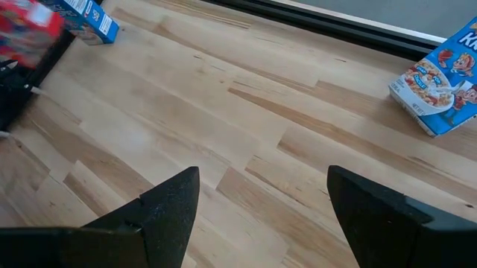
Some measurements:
jaw alignment to the blue cereal carton located at [434, 89]	right 18.8 cm and up 1.2 cm
the blue cereal carton located at [434, 89] offset from the gripper tips along pointing direction	15.4 cm
